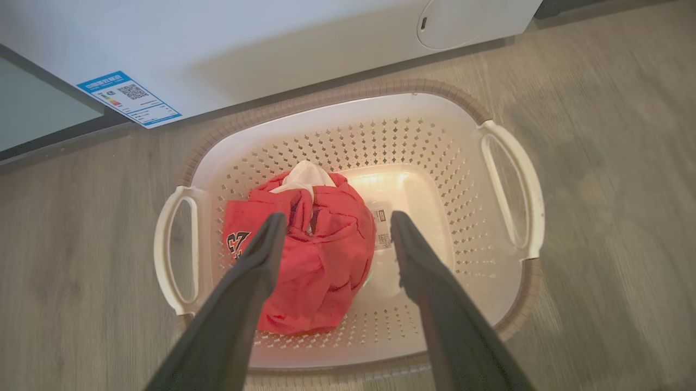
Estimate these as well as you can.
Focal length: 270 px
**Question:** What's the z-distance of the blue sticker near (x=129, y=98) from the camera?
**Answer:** 35.6cm

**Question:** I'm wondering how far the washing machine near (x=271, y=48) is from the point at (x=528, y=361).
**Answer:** 47.5cm

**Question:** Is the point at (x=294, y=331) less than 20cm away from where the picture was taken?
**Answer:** No

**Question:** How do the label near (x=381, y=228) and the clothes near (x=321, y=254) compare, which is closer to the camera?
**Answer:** The clothes

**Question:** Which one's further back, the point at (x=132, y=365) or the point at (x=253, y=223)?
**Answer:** The point at (x=132, y=365)

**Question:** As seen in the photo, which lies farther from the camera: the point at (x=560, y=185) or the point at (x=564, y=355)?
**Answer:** The point at (x=560, y=185)

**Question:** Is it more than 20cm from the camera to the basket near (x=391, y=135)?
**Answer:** Yes

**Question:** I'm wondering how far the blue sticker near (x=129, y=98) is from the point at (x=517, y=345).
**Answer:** 58.1cm

